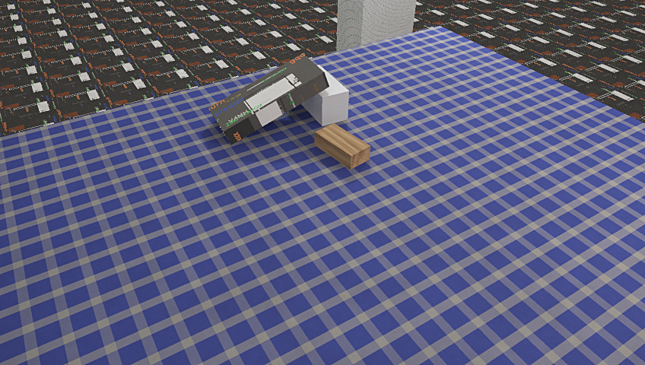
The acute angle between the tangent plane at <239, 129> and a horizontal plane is 90 deg.
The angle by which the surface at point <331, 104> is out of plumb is 0 deg.
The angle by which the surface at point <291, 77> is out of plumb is 71 deg.
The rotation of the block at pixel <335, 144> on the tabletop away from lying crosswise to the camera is 49 deg.
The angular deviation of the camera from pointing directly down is 51 deg.
